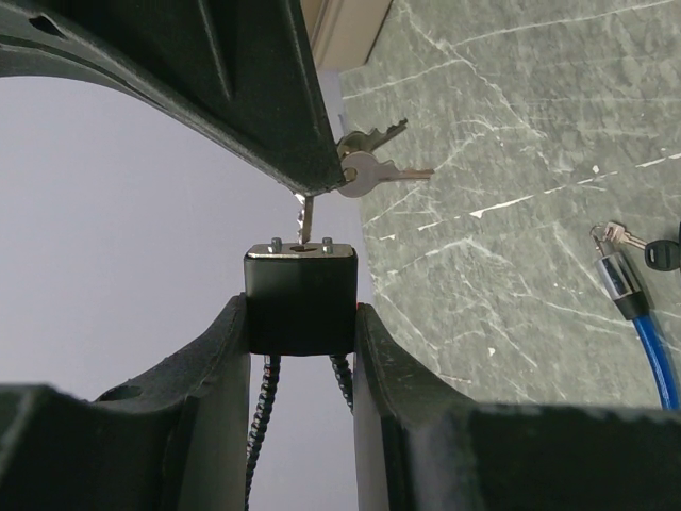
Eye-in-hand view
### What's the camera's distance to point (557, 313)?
About 506 mm

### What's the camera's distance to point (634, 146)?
About 416 mm

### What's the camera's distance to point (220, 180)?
About 745 mm

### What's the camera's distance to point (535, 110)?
About 502 mm

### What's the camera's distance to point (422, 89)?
About 658 mm

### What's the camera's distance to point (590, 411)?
About 34 mm

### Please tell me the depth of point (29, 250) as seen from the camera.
About 615 mm

